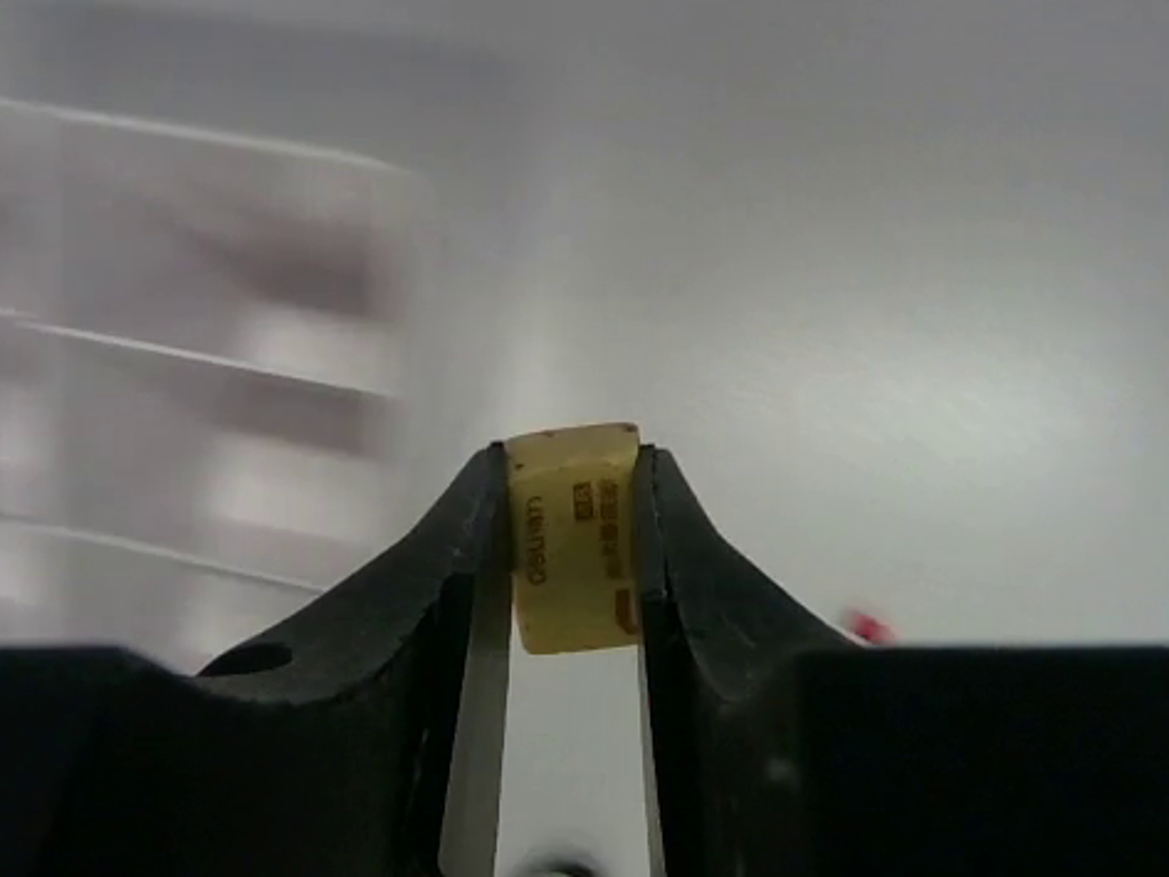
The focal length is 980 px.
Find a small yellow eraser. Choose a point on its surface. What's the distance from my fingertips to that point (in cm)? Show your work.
Where the fingertips would meet: at (578, 471), depth ≈ 14.9 cm
Small yellow eraser: at (577, 537), depth ≈ 12.6 cm
Forward = object depth − fingertip depth = 12.6 − 14.9 = -2.3 cm
Right of the fingertips ≈ 0.1 cm
Down from the fingertips ≈ 0.6 cm
Straight-line distance = √(forward² + right² + down²) = √((-2.3)² + 0.1² + 0.6²) = 2.4 cm
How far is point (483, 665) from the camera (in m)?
0.07
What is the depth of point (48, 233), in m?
0.37
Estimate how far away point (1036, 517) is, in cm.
30.6
